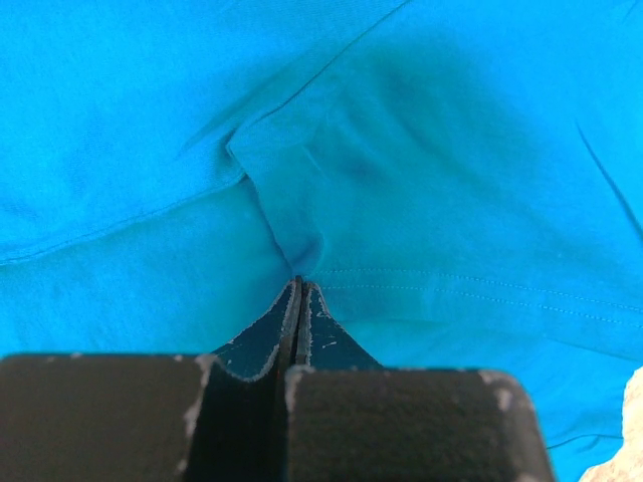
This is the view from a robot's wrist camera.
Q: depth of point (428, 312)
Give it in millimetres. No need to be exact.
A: 174
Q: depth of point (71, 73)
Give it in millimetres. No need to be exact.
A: 109
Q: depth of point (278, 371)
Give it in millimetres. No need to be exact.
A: 71
